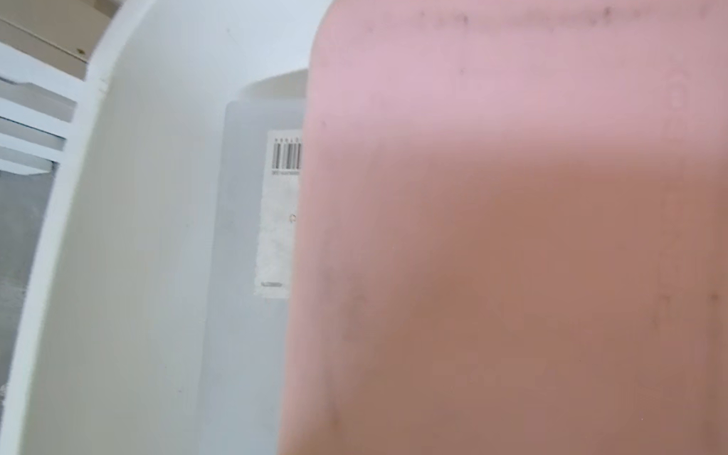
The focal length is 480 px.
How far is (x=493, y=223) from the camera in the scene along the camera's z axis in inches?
3.20

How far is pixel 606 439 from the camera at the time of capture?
0.070 m

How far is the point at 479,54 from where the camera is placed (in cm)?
8.4

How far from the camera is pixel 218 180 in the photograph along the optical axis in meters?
0.207

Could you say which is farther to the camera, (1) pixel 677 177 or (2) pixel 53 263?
(2) pixel 53 263

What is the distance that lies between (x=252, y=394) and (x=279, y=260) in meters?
0.045

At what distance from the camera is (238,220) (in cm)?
19.4

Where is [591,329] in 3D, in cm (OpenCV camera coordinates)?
(3.8, 1.6, 7.3)

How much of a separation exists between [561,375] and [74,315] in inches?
6.75

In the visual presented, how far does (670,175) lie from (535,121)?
24 mm

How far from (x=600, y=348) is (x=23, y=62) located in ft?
0.635

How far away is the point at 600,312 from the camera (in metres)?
0.073

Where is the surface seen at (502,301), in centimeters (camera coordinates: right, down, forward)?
(2.4, 1.2, 8.0)

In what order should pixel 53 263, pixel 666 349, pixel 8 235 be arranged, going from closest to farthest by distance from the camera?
pixel 666 349 < pixel 53 263 < pixel 8 235

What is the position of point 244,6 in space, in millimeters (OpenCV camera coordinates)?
(-36, -67, 181)

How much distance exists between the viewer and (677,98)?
7.0 centimetres

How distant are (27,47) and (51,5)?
0.055 feet

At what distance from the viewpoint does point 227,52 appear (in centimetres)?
19.7

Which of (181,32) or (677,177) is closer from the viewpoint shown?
(677,177)

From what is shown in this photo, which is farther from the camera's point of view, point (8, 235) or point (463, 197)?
point (8, 235)

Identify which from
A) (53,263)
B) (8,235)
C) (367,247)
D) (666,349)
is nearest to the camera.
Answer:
(666,349)

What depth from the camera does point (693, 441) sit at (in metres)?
0.064

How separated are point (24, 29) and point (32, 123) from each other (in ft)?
0.186
